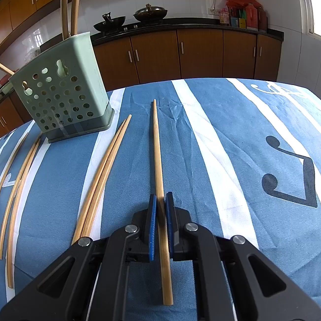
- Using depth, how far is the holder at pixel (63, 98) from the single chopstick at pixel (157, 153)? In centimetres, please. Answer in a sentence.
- The estimated distance from the single chopstick at pixel (157, 153) to the holder at pixel (63, 98) is 15.2 cm.
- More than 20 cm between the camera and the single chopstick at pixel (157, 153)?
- no
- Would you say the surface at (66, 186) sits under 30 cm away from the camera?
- yes
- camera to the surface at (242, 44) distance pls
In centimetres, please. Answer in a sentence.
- The surface at (242, 44) sits 95.3 cm from the camera.
